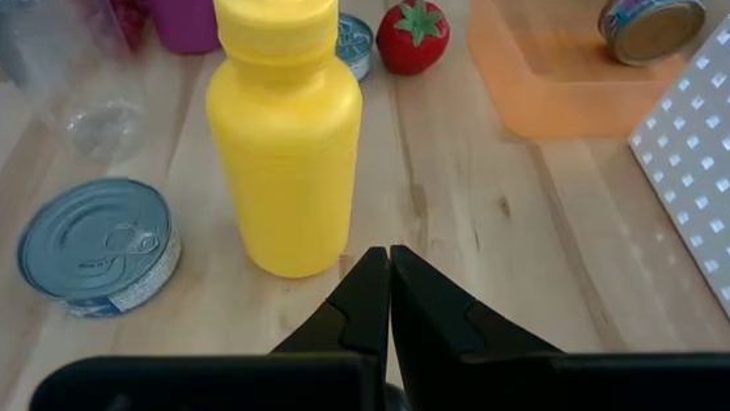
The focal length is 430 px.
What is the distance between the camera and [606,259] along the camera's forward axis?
1.016 feet

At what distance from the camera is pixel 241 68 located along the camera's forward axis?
0.553ft

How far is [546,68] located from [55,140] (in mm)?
459

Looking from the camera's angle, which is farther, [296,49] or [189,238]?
[189,238]

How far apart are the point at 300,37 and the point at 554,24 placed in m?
0.438

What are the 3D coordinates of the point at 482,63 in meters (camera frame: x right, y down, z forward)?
(0.116, -0.141, 0.422)

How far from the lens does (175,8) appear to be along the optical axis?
0.371 m

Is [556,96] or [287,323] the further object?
[556,96]

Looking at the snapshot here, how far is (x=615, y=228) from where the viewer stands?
0.327 metres

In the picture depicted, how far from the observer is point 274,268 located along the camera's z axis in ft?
0.894

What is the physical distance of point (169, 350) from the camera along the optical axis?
24.8 cm

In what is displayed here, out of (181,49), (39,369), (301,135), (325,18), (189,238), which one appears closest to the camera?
(325,18)

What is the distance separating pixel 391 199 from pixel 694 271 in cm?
22.3

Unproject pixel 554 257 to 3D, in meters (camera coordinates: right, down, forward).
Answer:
(0.135, 0.037, 0.308)

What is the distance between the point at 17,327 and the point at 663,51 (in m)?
0.596

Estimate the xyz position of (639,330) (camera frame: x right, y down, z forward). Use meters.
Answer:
(0.178, 0.081, 0.279)

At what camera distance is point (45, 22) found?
23.2cm

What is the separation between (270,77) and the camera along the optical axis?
6.63 inches

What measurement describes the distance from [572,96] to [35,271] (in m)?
0.385

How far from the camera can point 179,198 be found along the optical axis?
311 mm

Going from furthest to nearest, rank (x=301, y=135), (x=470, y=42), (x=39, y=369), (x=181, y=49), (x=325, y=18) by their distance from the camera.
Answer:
(x=470, y=42), (x=181, y=49), (x=39, y=369), (x=301, y=135), (x=325, y=18)

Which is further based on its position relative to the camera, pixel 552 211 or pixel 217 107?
pixel 552 211
